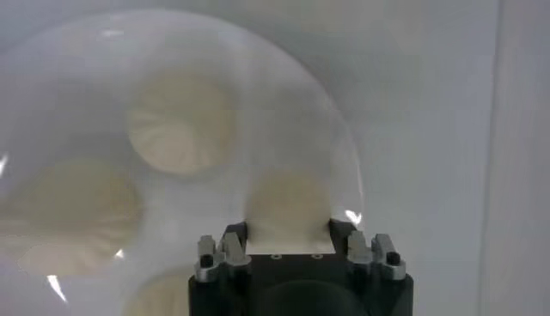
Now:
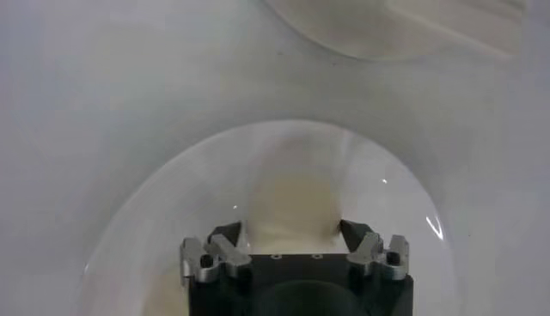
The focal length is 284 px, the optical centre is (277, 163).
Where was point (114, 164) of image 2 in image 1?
out of view
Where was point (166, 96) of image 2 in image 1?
out of view
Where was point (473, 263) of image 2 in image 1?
[391, 183]
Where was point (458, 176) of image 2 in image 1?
[374, 94]
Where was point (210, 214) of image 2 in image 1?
[88, 112]
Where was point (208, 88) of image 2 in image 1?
out of view
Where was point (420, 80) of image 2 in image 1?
out of view
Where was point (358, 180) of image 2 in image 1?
[255, 84]
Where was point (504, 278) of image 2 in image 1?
[424, 200]
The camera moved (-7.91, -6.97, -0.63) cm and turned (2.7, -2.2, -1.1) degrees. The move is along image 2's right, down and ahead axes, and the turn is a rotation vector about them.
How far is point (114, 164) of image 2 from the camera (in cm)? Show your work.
Match in image 1: out of view, so can't triangulate
Depth by eye: about 21.3 cm
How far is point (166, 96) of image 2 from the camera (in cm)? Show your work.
Match in image 1: out of view, so can't triangulate
Depth by eye: about 22.3 cm
